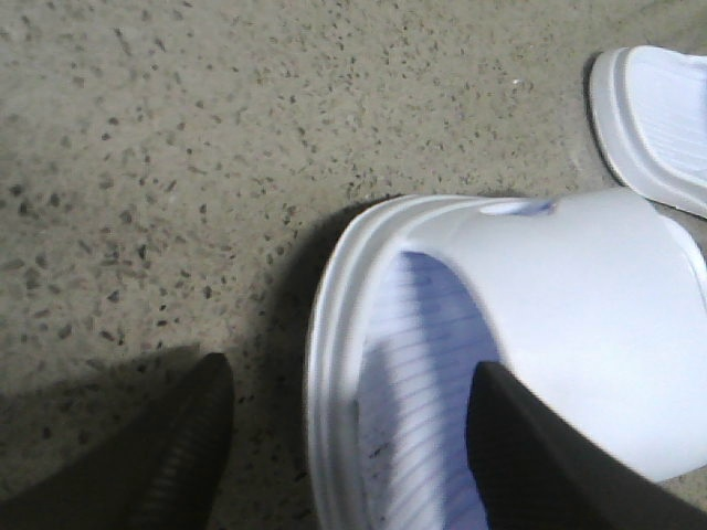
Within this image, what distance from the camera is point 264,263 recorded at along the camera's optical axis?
142 millimetres

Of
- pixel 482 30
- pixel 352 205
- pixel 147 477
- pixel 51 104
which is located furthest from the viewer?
pixel 482 30

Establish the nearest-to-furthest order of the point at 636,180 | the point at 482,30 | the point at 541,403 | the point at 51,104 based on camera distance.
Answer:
the point at 541,403 < the point at 51,104 < the point at 482,30 < the point at 636,180

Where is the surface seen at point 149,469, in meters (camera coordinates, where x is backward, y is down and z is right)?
(-0.072, 0.030, -0.027)

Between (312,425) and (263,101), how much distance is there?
3.47 inches

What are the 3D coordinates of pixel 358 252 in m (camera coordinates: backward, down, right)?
(-0.138, 0.002, 0.001)

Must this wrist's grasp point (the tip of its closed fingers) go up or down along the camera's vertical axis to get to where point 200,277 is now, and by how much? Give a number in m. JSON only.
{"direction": "up", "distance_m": 0.025}

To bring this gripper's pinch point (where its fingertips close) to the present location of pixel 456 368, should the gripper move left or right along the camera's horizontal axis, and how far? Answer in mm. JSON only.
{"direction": "right", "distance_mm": 27}

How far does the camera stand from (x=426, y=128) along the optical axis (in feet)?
0.641

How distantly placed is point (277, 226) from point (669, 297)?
11.1cm

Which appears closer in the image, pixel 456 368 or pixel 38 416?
pixel 38 416

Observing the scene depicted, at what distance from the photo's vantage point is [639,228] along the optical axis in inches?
6.44

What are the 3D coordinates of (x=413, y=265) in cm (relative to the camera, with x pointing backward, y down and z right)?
(-14.4, 0.6, 1.6)

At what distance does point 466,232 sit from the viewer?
147 millimetres

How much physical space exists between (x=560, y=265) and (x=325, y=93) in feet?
0.280

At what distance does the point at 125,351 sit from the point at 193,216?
0.114 ft

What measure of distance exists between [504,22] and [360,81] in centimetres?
10.2

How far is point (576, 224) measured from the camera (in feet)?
0.522

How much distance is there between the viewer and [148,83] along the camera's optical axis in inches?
5.19

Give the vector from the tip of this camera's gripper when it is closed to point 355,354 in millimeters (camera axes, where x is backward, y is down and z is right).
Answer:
(-4, -8, 1)

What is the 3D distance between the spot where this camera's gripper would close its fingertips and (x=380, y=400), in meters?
0.015

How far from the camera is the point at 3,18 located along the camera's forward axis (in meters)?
0.114

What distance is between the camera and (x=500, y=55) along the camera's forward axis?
236 mm

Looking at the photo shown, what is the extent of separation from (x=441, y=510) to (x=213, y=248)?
83mm

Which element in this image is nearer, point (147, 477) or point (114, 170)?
point (147, 477)

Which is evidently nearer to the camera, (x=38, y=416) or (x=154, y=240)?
(x=38, y=416)

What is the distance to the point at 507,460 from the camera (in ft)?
0.299
